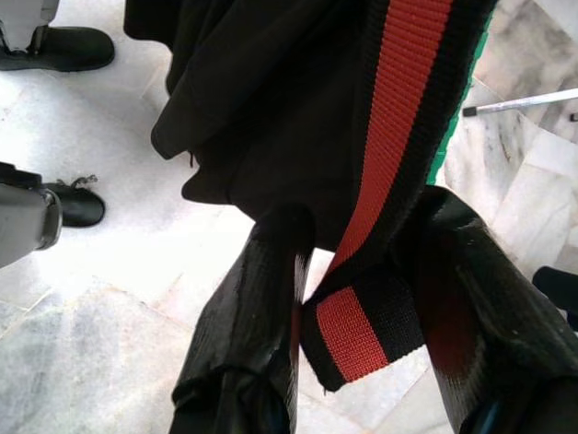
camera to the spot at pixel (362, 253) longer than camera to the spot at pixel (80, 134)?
Nope

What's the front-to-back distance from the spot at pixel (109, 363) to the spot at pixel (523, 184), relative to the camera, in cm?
Around 37.2 centimetres deeper.

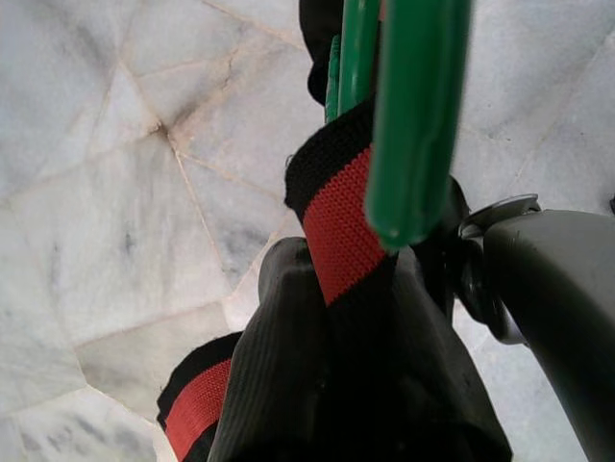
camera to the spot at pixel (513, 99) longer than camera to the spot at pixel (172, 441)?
Yep

